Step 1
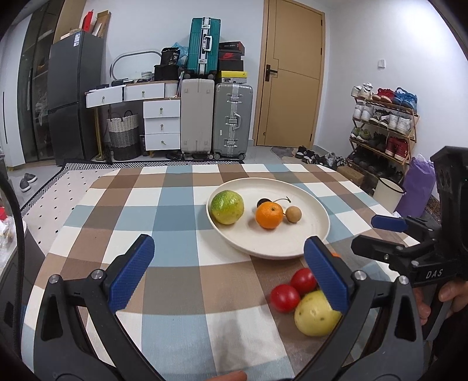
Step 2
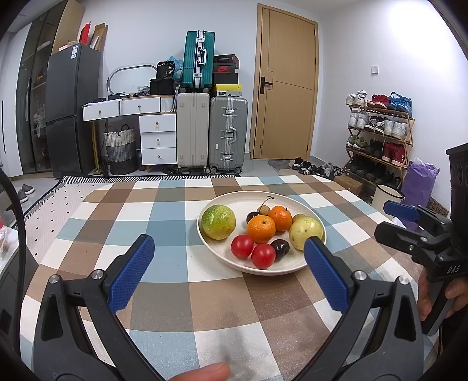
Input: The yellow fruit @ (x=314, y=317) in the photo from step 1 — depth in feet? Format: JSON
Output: {"value_ft": 0.3}
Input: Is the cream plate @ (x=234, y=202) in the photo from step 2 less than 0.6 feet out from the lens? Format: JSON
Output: {"value": false}
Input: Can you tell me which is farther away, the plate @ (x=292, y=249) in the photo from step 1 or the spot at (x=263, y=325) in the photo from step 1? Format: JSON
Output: {"value": "plate @ (x=292, y=249) in the photo from step 1"}
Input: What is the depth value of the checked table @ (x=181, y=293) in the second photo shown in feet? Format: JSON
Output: {"value_ft": 0.6}
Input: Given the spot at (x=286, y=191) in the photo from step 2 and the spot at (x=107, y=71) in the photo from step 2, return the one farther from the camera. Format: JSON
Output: {"value": "spot at (x=107, y=71) in the photo from step 2"}
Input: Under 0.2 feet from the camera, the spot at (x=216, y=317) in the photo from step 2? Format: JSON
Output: {"value": false}
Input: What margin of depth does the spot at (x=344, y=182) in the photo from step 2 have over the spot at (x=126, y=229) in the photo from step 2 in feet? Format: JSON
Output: {"value_ft": 3.6}
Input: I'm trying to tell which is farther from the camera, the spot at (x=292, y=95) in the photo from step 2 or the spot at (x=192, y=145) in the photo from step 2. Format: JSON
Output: {"value": "spot at (x=292, y=95) in the photo from step 2"}
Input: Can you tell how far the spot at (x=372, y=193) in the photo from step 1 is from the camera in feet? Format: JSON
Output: {"value_ft": 3.8}
